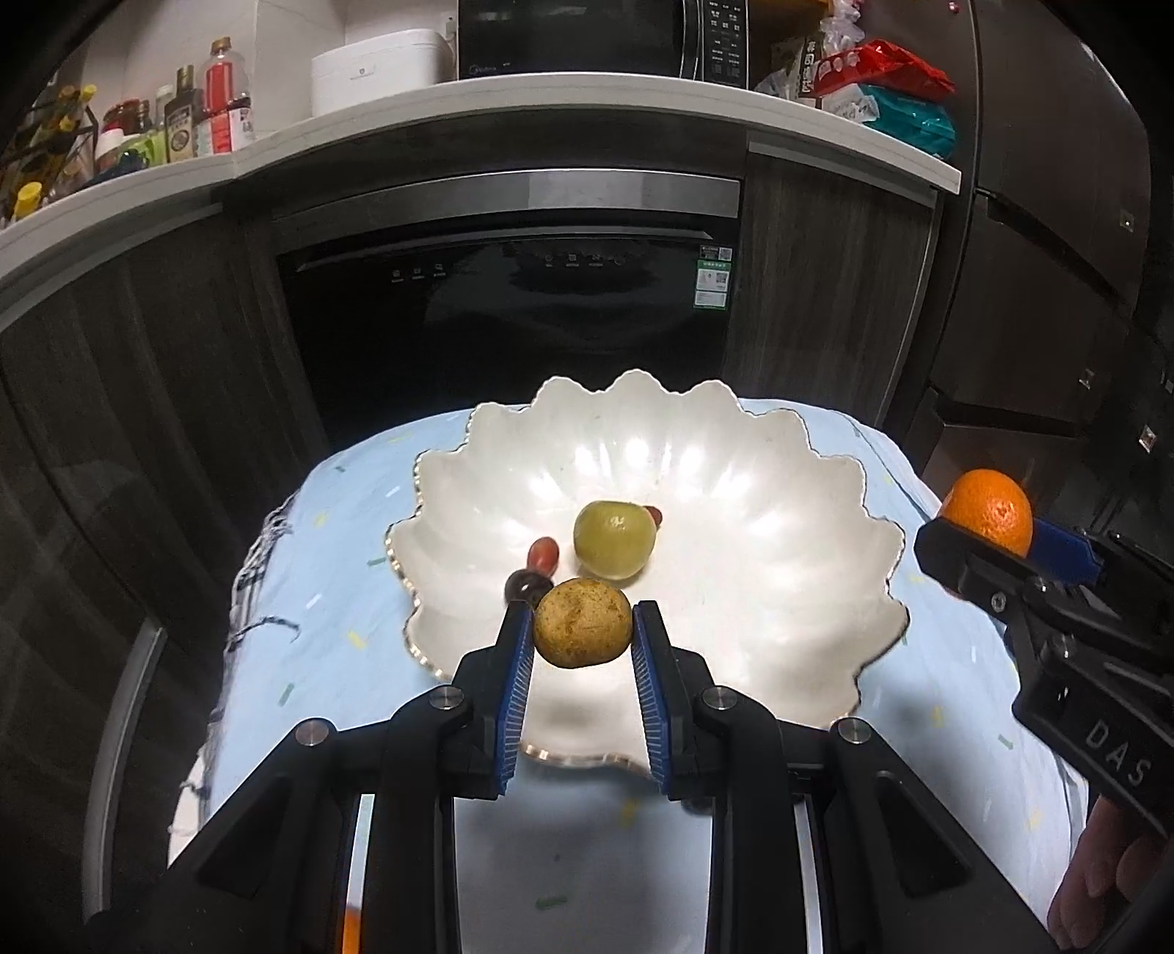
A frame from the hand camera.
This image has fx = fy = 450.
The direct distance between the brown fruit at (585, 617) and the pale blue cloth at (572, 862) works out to 14 centimetres.
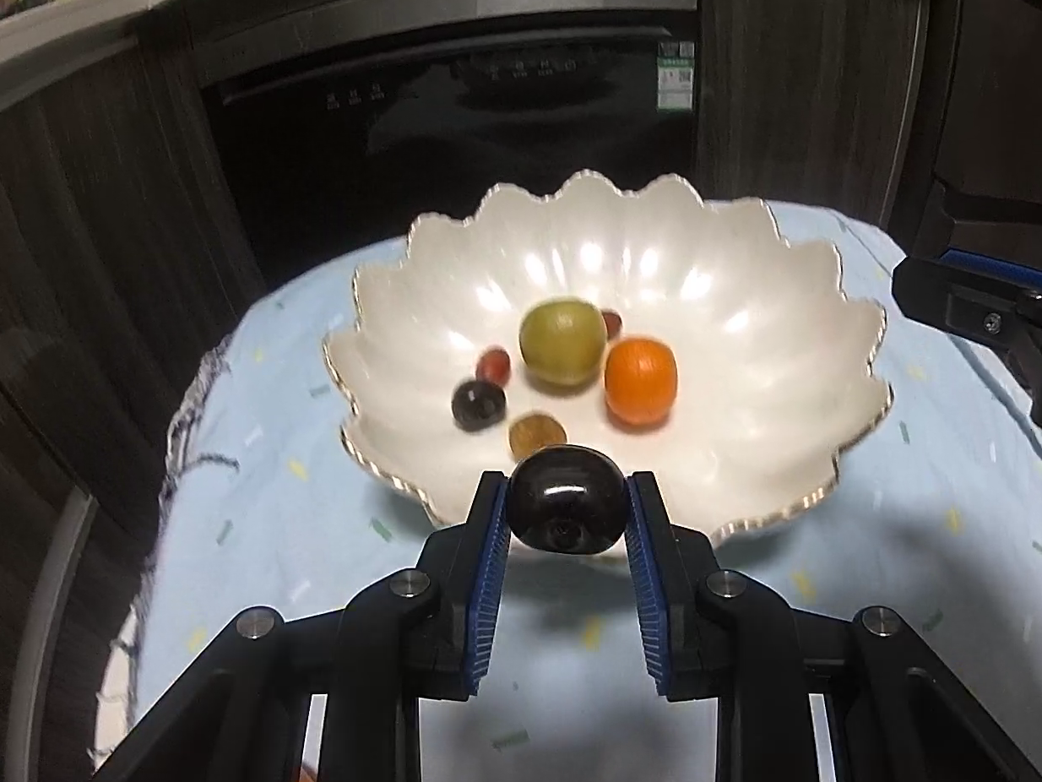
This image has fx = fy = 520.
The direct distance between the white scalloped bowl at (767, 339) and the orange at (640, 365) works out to 10 centimetres.
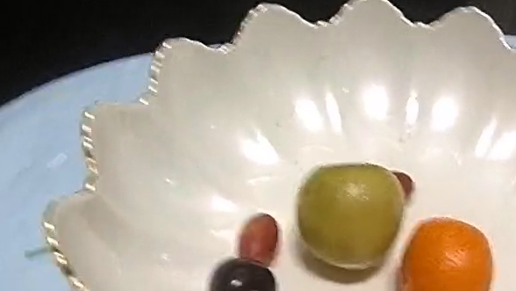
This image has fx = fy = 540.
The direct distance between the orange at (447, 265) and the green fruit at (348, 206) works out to 5 centimetres.
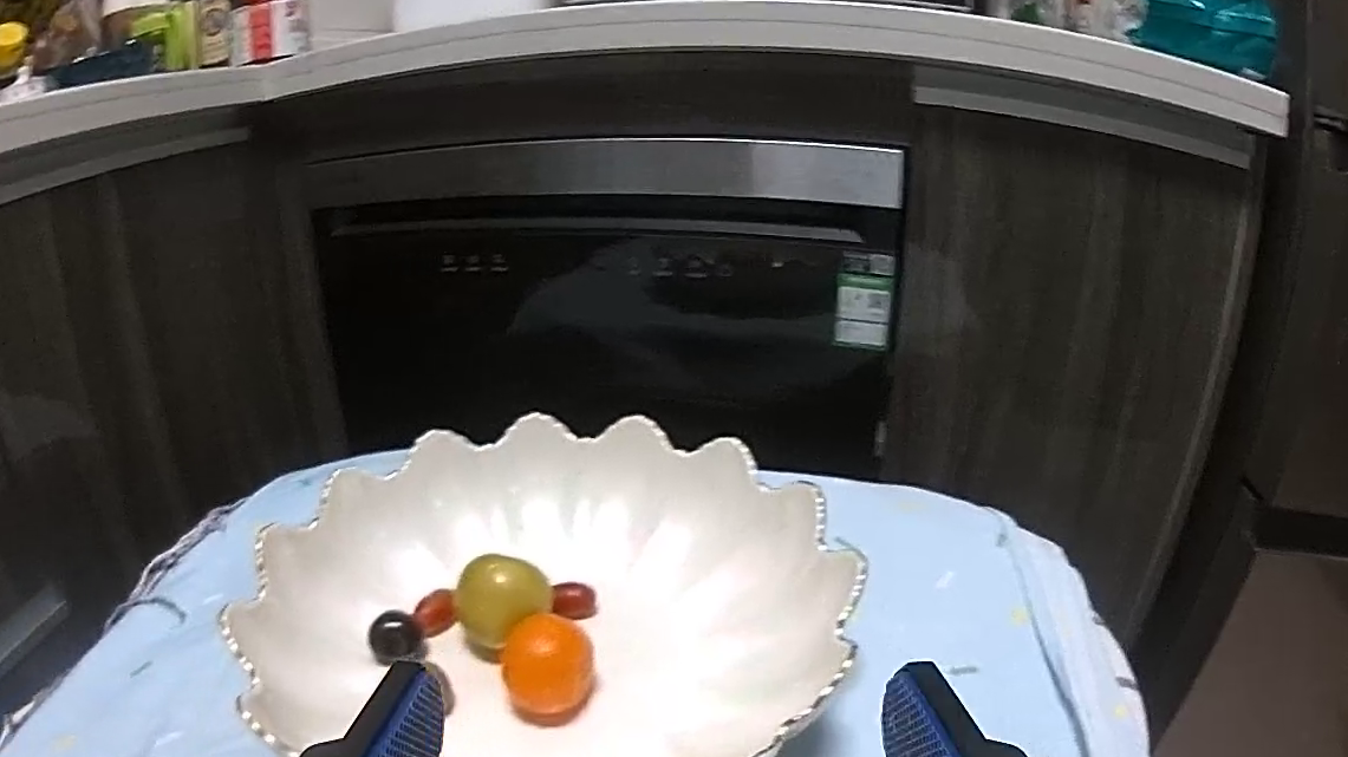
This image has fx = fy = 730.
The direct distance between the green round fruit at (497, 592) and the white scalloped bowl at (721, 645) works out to 11 centimetres.
